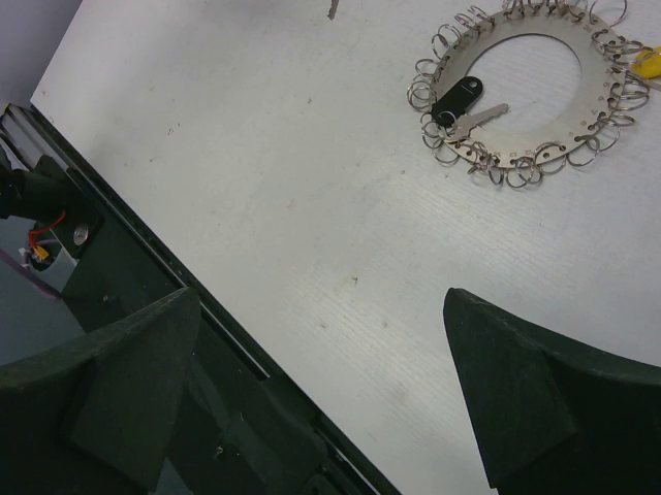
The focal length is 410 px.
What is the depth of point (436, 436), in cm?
30.1
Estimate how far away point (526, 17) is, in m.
0.324
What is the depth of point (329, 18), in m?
0.417
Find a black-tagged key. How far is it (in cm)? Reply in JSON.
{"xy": [465, 93], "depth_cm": 33.0}
